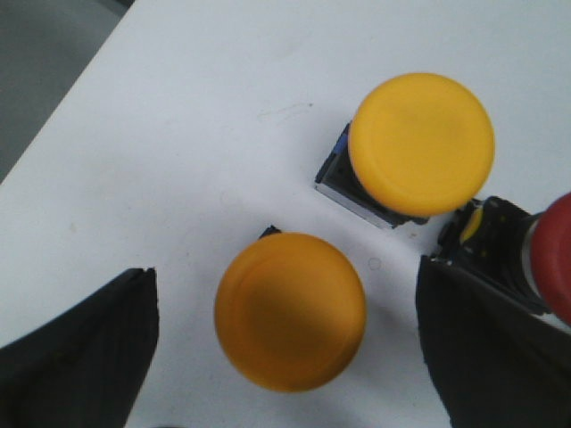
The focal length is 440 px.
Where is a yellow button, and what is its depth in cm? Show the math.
Position in the image: (290, 310)
Opposite edges: (290, 233), (290, 391)
Apparent span = 391 − 233 = 158 px
Real span ≈ 3.8 cm
Distance = focal length × real span / apparent span = 440 × 3.8 / 158 = 10.6 cm
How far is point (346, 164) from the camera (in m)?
0.151
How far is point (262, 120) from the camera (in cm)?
19.2
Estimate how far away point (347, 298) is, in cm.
10.9
